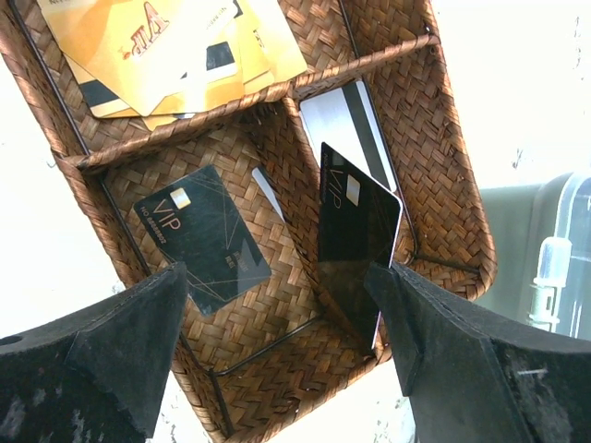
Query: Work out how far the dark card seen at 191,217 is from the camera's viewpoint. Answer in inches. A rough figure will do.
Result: Estimated at 9 in.
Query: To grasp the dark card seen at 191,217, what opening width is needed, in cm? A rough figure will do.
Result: Around 5 cm across.
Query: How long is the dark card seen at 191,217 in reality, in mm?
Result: Looks like 84 mm.
